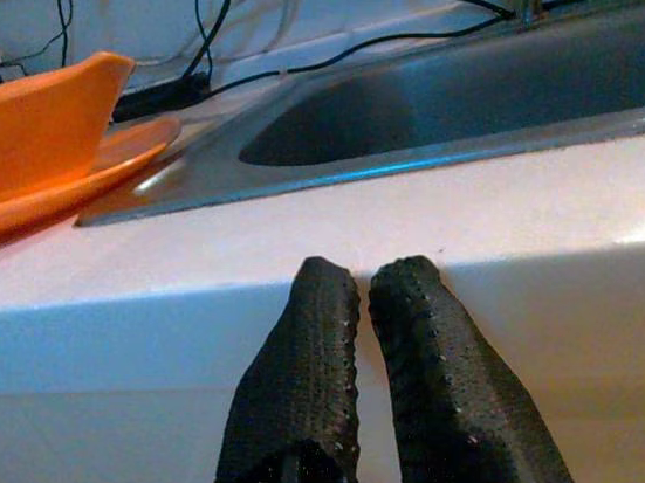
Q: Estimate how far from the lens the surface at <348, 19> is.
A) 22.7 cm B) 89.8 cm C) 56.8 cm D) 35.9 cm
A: C
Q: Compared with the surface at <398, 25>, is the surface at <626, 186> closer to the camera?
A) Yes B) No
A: A
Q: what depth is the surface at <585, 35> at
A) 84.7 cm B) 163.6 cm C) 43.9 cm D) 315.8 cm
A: C
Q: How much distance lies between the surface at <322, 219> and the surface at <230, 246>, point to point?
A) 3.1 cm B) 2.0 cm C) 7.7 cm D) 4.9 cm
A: A
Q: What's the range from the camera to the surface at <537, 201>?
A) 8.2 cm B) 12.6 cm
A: B
